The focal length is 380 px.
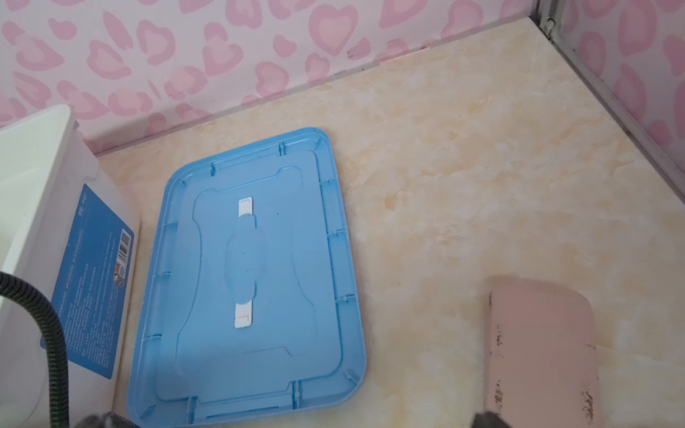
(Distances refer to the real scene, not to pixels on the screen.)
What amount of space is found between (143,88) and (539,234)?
0.590 m

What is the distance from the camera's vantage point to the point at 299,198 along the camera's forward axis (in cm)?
46.2

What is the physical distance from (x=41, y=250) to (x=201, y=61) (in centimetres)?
37.4

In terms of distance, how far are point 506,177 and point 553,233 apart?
73 millimetres

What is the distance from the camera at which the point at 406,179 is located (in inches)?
17.84

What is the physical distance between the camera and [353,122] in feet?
1.725

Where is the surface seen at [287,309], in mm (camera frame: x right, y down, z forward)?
(-59, 92, 381)

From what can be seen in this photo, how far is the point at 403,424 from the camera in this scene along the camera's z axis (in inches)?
12.32

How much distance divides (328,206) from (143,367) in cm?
26.4

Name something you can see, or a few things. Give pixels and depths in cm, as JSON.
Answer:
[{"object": "pink case", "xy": [537, 378], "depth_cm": 28.9}]

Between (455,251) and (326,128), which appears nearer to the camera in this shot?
(455,251)

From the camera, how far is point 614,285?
348mm

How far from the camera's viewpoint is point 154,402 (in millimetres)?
352

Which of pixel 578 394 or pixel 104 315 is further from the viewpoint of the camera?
pixel 104 315

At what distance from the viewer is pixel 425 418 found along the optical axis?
31.3 centimetres

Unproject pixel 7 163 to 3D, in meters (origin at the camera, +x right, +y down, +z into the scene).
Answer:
(-0.417, -0.059, 0.411)

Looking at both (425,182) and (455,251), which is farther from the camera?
(425,182)

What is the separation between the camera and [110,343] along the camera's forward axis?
36.9 centimetres
